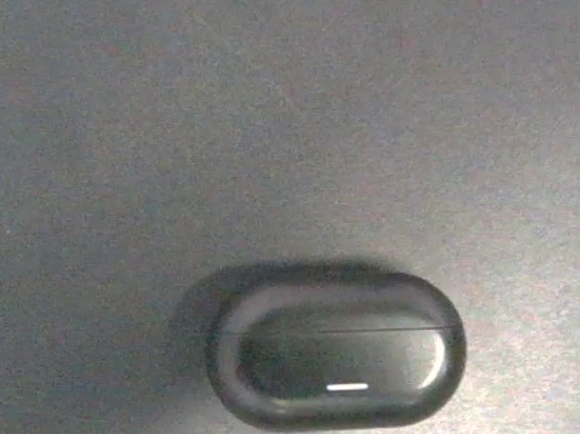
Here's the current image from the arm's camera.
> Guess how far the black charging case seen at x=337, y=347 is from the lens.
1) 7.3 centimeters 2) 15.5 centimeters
2)
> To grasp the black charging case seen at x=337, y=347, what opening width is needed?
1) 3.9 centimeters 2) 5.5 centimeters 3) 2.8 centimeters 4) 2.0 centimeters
1)
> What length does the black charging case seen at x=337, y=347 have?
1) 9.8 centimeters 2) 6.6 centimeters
2)
